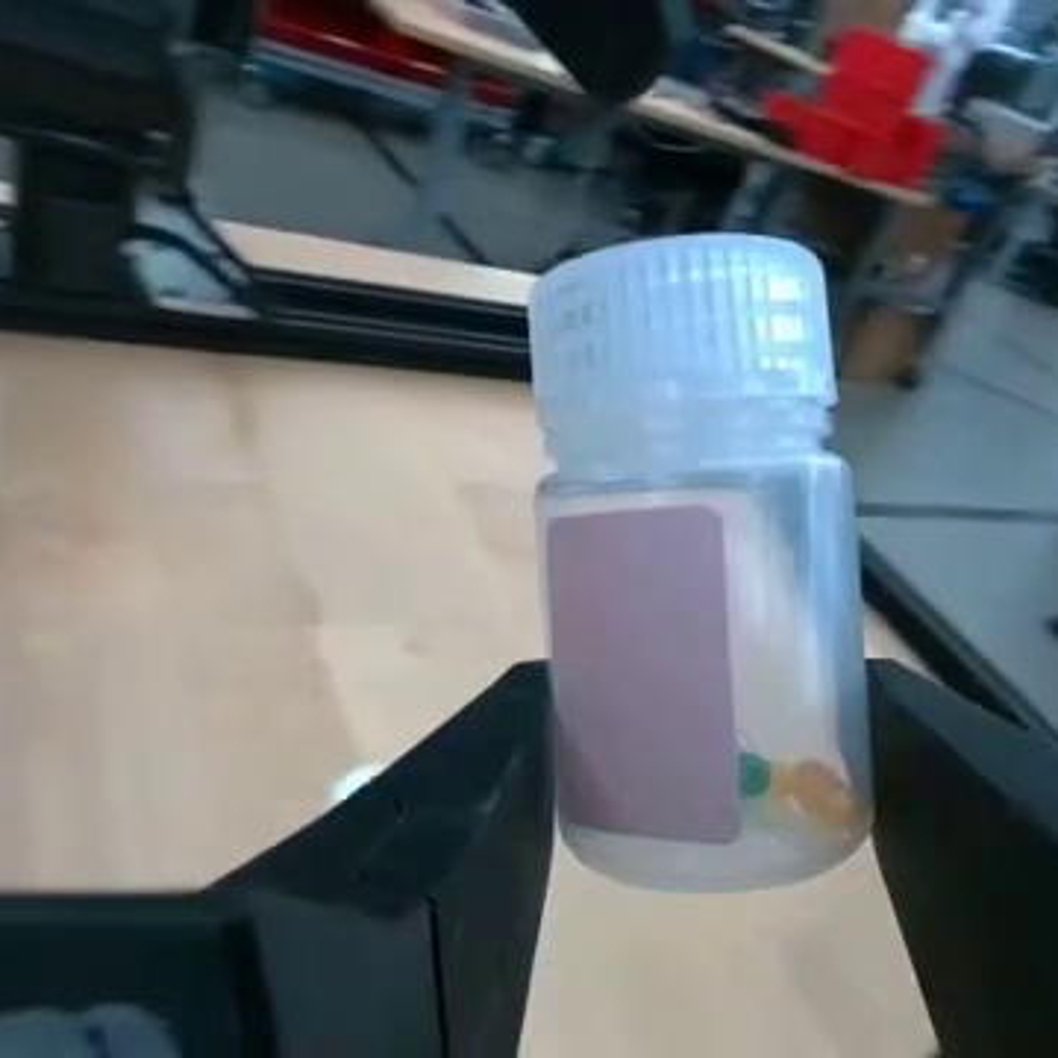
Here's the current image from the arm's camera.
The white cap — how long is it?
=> I'd put the white cap at 31 mm.
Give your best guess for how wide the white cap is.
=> I'd say 16 mm.
